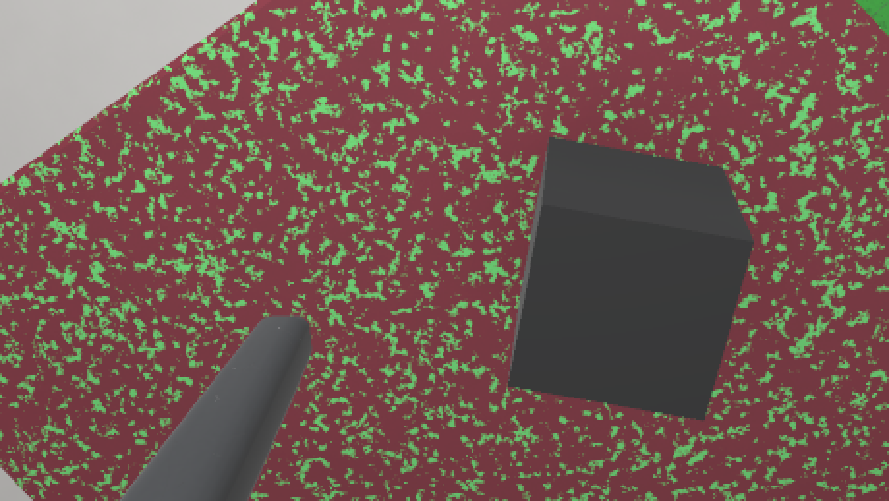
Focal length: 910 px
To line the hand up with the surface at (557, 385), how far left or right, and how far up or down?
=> left: 6 millimeters, then down: 48 millimeters
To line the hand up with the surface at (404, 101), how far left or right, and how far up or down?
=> left: 43 millimeters, then up: 4 millimeters
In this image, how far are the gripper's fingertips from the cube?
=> approx. 65 millimeters
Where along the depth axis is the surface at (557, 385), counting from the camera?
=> approx. 198 millimeters
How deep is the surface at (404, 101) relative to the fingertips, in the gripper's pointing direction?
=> approx. 107 millimeters
